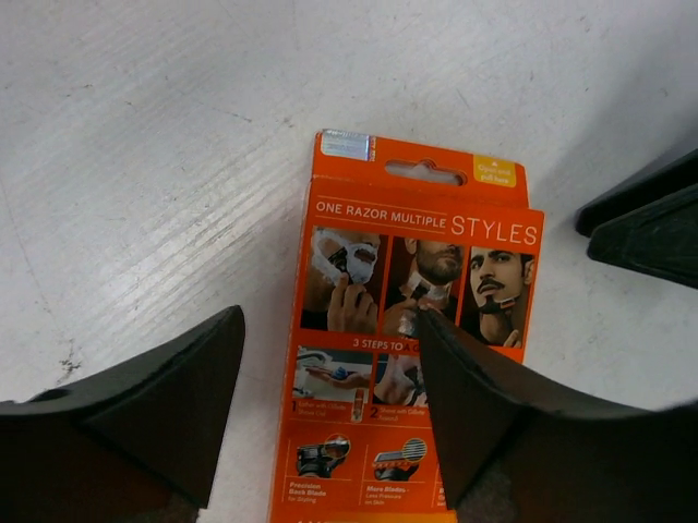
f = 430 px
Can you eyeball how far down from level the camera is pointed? around 80°
